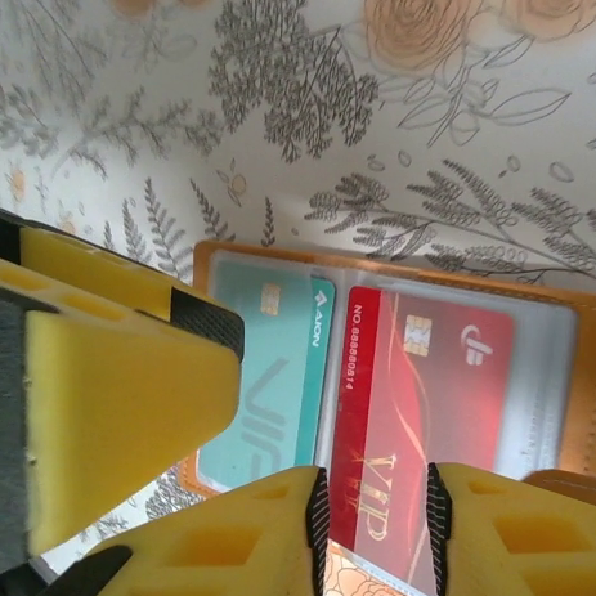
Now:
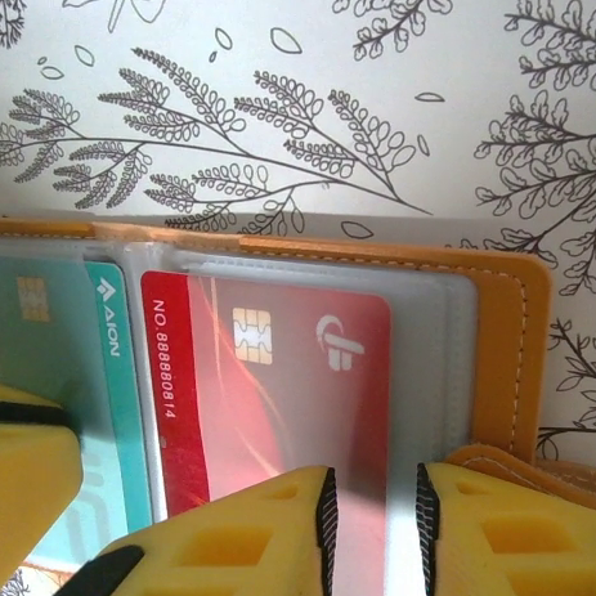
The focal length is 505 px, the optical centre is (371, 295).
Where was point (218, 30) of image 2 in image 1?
[511, 157]
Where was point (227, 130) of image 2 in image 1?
[501, 223]
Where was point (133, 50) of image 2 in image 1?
[442, 161]
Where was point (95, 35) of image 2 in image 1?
[417, 147]
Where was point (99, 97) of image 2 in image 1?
[408, 186]
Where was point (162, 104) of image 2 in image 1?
[455, 198]
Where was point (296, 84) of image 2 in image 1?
[563, 201]
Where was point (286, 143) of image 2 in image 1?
[545, 239]
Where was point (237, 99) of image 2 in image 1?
[514, 204]
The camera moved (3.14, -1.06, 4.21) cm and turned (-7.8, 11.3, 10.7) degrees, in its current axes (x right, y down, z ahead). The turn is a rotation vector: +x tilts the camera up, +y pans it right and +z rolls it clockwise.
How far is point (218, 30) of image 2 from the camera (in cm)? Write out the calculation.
Same point in image 1: (511, 157)
Lens distortion: small
Corrected for the turn = (511, 157) rotated by (7.8, -11.3, -10.7) degrees = (378, 70)
Shift in x = 378 − 218 = 160 px
Pixels from centre = 378 − 371 = 7 px
Depth = (focal length × move right − pixels from centre × move ahead) / shift = (505 × 3.14 − 7 × 4.21) / 160 = (1585.7 − 29.47) / 160 = 1556.23 / 160 = 9.7 cm
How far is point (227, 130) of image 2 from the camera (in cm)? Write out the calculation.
Same point in image 1: (501, 223)
Lens distortion: small
Corrected for the turn = (501, 223) rotated by (7.8, -11.3, -10.7) degrees = (380, 140)
Shift in x = 380 − 227 = 153 px
Pixels from centre = 380 − 371 = 9 px
Depth = (focal length × move right − pixels from centre × move ahead) / shift = (505 × 3.14 − 9 × 4.21) / 153 = (1585.7 − 37.89) / 153 = 1547.81 / 153 = 10.1 cm
